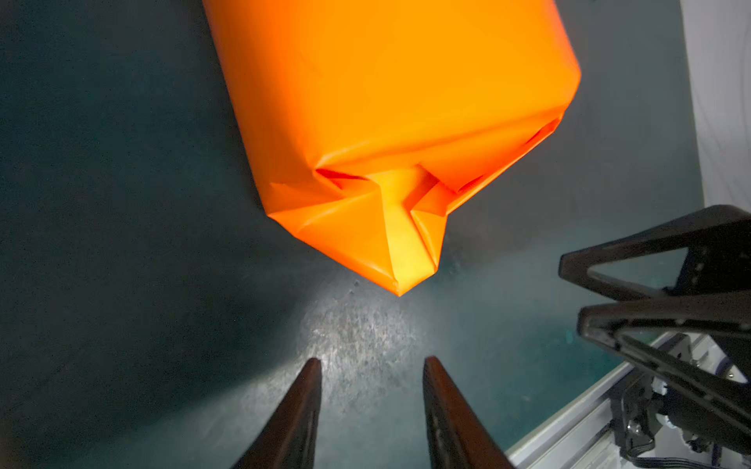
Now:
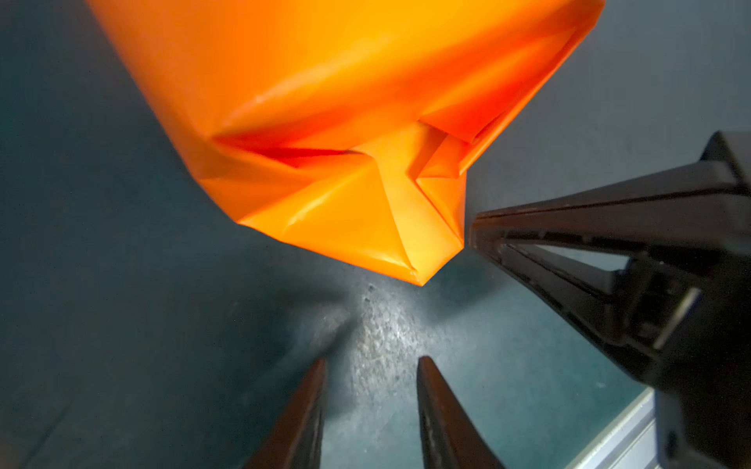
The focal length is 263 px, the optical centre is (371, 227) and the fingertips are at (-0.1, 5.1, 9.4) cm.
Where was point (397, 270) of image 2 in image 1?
[382, 279]
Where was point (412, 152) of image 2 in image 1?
[408, 188]
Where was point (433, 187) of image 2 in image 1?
[423, 219]
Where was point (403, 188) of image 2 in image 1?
[397, 214]
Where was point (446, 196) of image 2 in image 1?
[431, 228]
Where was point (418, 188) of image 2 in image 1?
[410, 217]
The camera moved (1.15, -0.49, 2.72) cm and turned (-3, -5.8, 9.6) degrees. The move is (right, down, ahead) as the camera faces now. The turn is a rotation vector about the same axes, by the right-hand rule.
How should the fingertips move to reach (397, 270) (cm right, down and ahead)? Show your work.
In image 1: (382, 279)
Lens distortion: small
Without the rotation = (382, 279) rotated by (3, 5.8, -9.6) degrees = (416, 261)
Parallax in x = 416 - 397 = 19 px
Pixels from centre = 416 - 371 = 45 px
Depth = (focal length * move right - pixels from centre * move ahead) / parallax = (263 * 1.15 - 45 * 2.72) / 19 = (302.45 - 122.4) / 19 = 180.05 / 19 = 9.5 cm
Right of the camera = (x - centre x) * depth / focal length = (397 - 371) * 9.5 / 263 = 0.9 cm
Down from the camera = (y - centre y) * depth / focal length = (270 - 227) * 9.5 / 263 = 1.6 cm
From the fingertips = (right, down, depth) - fingertips = (0.9, 1.6, 9.5) - (-0.1, 5.1, 9.4) = (1.0, -3.5, 0.1) cm
If I closed now, would that point be between the fingertips? no
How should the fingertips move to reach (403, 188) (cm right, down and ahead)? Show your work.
In image 1: (397, 214)
Lens distortion: small, but non-square pixels can throw off triangulation
Estimated depth: about 12.6 cm
Right of the camera: about 1.5 cm
Down from the camera: about -1.7 cm
From the fingertips = (right, down, depth) - fingertips = (1.5, -1.7, 12.6) - (-0.1, 5.1, 9.4) = (1.6, -6.8, 3.2) cm
If I closed now, would that point be between the fingertips? no
